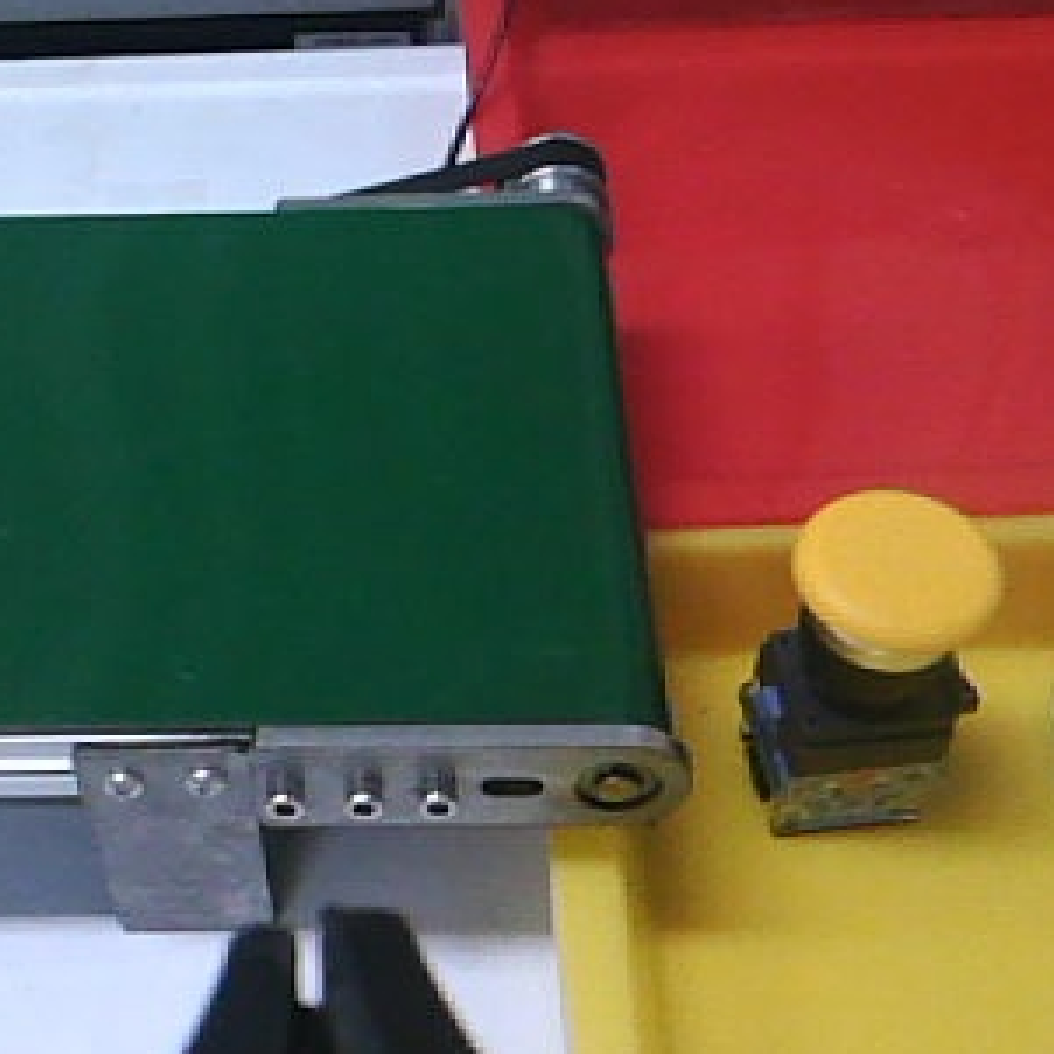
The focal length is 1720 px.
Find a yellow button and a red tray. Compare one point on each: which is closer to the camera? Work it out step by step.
Yellow button: pixel (894, 572), depth: about 32.2 cm
Red tray: pixel (1027, 204), depth: about 49.8 cm
Comparison: 32.2 < 49.8
Closer to the camera: yellow button
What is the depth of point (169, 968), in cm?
36.5
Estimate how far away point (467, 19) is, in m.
0.517
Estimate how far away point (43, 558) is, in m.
0.347
